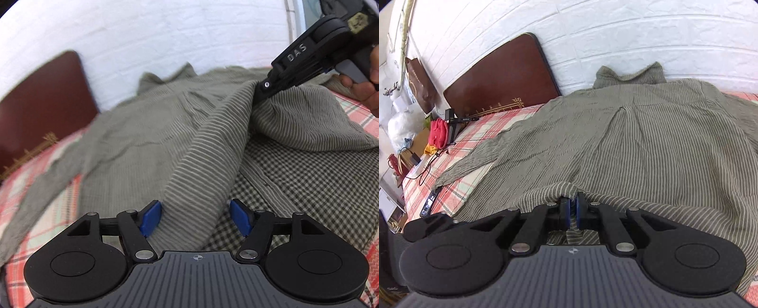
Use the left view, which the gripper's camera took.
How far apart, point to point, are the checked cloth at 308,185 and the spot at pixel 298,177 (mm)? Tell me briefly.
About 16 millimeters.
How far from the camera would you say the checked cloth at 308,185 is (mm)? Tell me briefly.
165 millimeters, roughly.
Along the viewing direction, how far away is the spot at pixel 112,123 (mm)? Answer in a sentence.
Its depth is about 362 millimeters.
